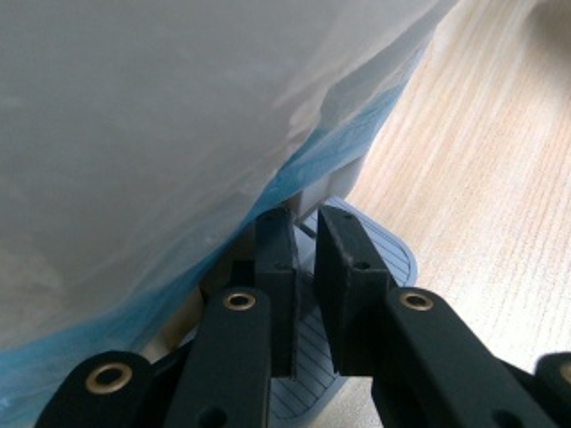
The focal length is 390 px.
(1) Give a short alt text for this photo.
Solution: Black gripper over a ribbed grey pedal beside a white and blue sheet
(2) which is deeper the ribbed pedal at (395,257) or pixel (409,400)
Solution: the ribbed pedal at (395,257)
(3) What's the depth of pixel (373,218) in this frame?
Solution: 14.1 cm
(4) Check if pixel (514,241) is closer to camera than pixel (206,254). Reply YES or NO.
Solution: NO
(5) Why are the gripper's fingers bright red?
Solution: They aren't red; the gripper's fingers are black.
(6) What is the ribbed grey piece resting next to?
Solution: It is next to the white and blue plastic-like sheet, just above the wood-grain surface.
